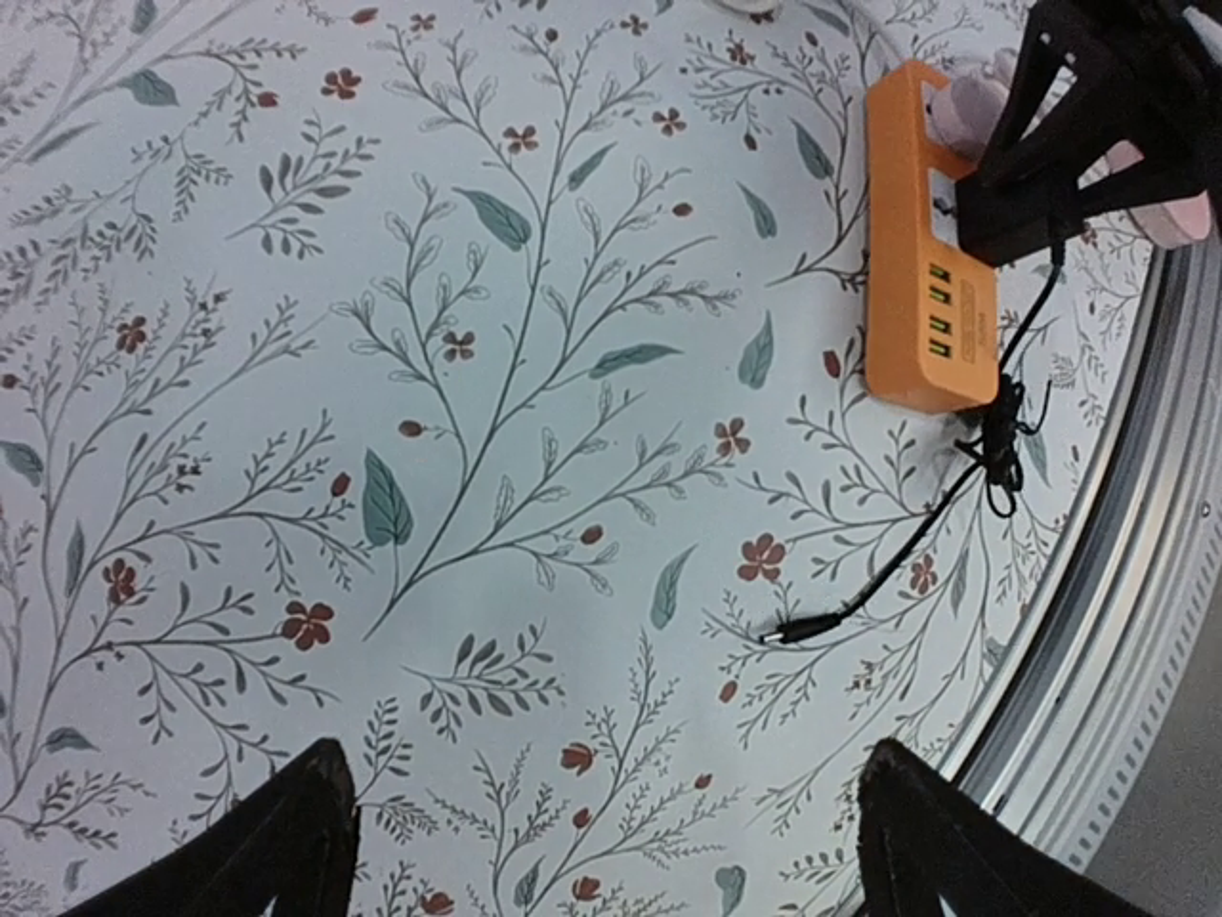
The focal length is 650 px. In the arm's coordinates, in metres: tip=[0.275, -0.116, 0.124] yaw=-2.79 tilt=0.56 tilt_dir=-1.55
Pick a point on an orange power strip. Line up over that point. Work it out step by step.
Orange power strip: pixel (930, 300)
Going straight down, the gripper lands at: (533, 638)
Error right in the picture ≈ 0.143 m
Error up in the picture ≈ 0.121 m
Picture right, in the arm's axes = (cos(yaw), sin(yaw)) = (cos(-2.79), sin(-2.79)) = (-0.939, -0.344)
Picture up, in the arm's axes = (-sin(yaw), cos(yaw)) = (0.344, -0.939)
Move = error right · picture right + error up · picture up = 0.143 · (-0.939, -0.344) + 0.121 · (0.344, -0.939) = (-0.093, -0.163) m
Target = tip + move = (0.275, -0.116) + (-0.093, -0.163) = (0.182, -0.279) m
Length of the move = √((-0.093)² + (-0.163)²) = 0.188 m
Lined up before the move (within 0.02 m)? 0.188 ≥ 0.02, so no
